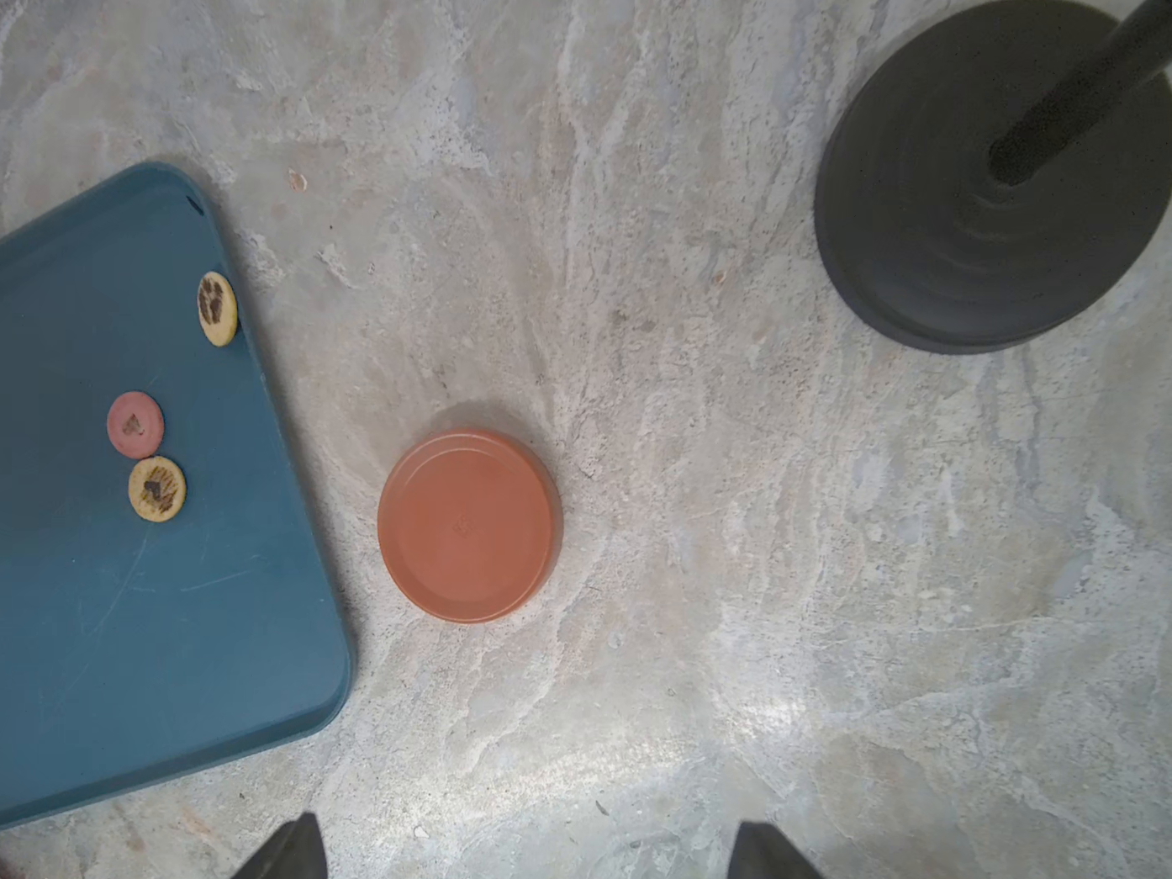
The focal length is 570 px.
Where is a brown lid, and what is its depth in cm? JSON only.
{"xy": [468, 517], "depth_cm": 25.5}
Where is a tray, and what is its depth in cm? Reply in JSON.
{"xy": [126, 650], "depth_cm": 30.3}
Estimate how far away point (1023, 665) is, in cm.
23.3
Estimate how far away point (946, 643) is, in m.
0.237
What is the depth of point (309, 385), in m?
0.279
